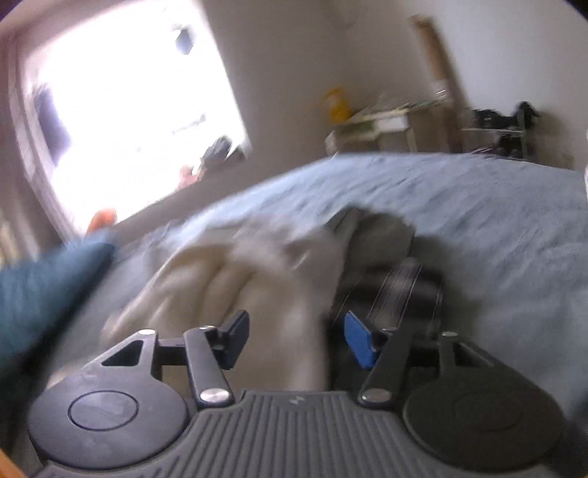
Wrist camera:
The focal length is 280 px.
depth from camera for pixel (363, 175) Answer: About 895mm.
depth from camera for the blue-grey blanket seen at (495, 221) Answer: About 396mm.
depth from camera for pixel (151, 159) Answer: About 2080mm.
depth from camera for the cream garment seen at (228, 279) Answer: About 284mm.
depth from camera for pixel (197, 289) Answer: About 277mm.
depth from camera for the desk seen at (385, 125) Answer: About 1658mm.
